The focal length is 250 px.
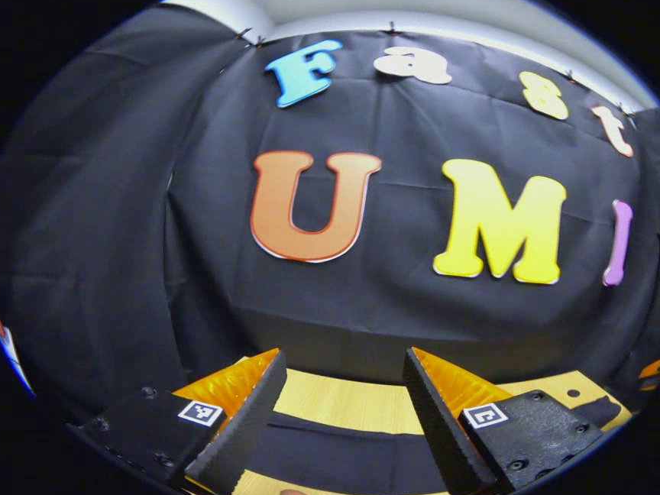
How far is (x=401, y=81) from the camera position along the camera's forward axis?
53.2 centimetres

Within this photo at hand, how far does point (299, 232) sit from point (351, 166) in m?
0.214

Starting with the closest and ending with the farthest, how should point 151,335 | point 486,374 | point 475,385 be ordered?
1. point 475,385
2. point 486,374
3. point 151,335

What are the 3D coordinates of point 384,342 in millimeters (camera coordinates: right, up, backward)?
(122, -248, -513)

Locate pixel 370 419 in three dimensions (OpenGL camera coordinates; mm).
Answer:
(83, -453, -429)

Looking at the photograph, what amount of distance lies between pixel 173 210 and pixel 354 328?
24.62 inches

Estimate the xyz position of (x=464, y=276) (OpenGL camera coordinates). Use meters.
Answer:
(0.289, -0.071, -0.469)

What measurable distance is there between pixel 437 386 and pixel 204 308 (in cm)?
72.3

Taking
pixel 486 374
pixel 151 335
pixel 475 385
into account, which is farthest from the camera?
pixel 151 335

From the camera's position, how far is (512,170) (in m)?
0.438

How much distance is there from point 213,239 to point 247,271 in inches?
5.51

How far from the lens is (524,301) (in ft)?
1.431

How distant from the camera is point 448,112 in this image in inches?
19.41

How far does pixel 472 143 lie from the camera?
471 mm

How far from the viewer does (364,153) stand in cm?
54.2

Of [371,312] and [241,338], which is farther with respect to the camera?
[241,338]

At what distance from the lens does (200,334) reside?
656mm

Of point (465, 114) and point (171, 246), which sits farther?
point (171, 246)

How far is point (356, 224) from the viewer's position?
52.9 cm

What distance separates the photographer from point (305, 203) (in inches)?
22.34

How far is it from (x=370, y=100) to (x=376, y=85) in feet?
0.249

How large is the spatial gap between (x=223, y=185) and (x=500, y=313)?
80.3cm

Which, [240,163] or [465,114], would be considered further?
[240,163]
